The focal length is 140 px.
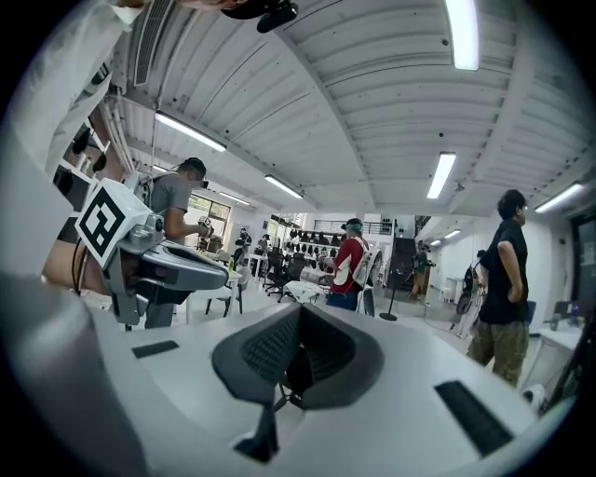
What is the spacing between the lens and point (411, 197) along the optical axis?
285.4 cm

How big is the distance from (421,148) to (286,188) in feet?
8.80

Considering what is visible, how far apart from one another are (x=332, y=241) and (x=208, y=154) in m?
3.84

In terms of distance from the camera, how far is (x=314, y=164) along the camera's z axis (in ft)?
8.51

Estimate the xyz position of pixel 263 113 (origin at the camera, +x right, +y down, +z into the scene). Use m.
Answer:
(-0.549, -1.675, 1.508)

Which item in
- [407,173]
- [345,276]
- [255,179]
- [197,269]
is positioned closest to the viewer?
[197,269]

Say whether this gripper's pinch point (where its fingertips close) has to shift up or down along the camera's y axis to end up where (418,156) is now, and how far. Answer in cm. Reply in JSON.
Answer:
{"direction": "up", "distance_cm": 125.9}

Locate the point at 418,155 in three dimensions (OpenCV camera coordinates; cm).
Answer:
(173.5, -121.5, 157.2)

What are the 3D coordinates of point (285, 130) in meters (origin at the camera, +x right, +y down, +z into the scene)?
(-0.270, -1.587, 1.817)

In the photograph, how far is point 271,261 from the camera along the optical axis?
3422 millimetres

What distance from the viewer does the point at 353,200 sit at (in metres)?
4.00

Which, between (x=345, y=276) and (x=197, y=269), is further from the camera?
(x=345, y=276)

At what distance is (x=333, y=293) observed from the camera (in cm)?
144.0

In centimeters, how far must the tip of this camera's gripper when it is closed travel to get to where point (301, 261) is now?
333.2

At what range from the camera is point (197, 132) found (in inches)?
54.86

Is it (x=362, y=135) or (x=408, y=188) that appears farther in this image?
(x=408, y=188)

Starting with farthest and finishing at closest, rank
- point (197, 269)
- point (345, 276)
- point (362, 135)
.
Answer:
1. point (362, 135)
2. point (345, 276)
3. point (197, 269)

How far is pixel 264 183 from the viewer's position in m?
3.90

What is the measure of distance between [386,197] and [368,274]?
2.78 m

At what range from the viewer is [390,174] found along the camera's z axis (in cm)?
229.7

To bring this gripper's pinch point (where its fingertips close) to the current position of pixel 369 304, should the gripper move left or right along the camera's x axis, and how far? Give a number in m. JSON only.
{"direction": "right", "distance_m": 0.764}

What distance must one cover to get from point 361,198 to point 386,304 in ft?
9.66

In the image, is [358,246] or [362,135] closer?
[358,246]

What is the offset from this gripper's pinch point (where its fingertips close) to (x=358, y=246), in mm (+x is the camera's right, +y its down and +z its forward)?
(590, 59, 1297)

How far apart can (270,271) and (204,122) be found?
3.38 m

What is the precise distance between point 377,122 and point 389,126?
16.4 cm

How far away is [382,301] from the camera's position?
3.20m
